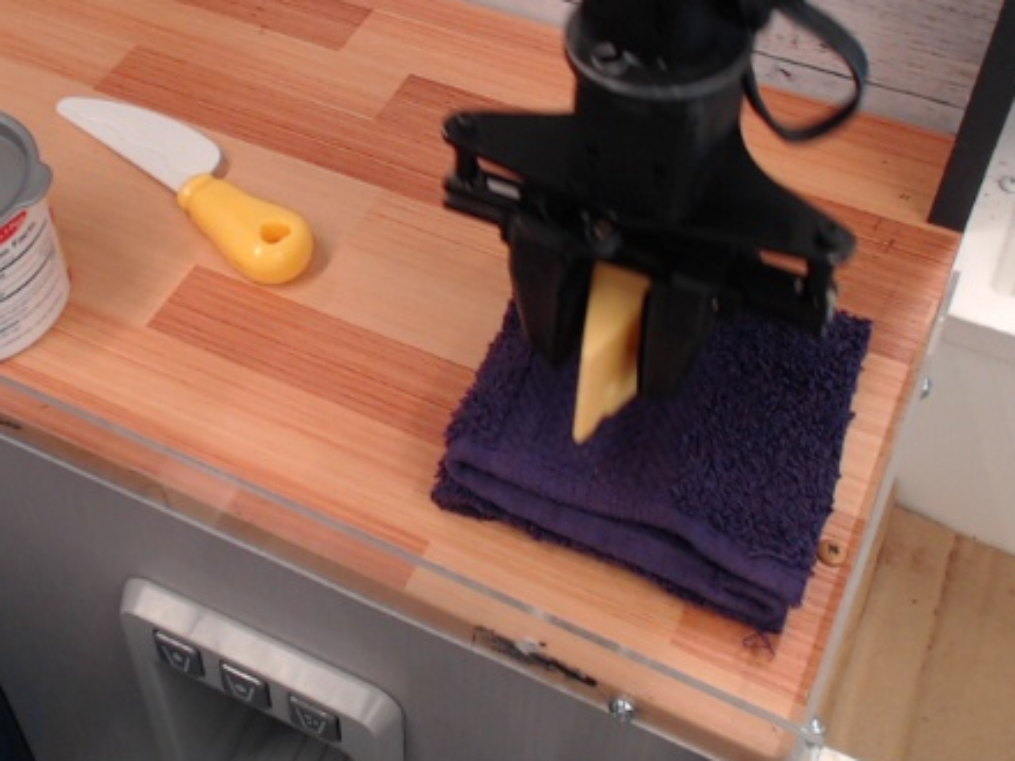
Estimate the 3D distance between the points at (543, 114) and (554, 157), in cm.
1.7
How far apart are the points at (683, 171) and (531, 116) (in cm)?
5.3
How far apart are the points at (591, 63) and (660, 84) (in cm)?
1.6
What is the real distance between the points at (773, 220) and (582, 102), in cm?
5.4
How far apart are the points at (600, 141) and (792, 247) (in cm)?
5.0
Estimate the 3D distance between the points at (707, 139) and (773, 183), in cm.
2.5
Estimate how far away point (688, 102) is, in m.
0.297
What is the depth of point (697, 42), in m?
0.292
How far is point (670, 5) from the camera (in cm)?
28.5
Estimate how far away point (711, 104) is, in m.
0.315
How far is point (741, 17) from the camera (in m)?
0.287
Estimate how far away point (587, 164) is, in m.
0.329
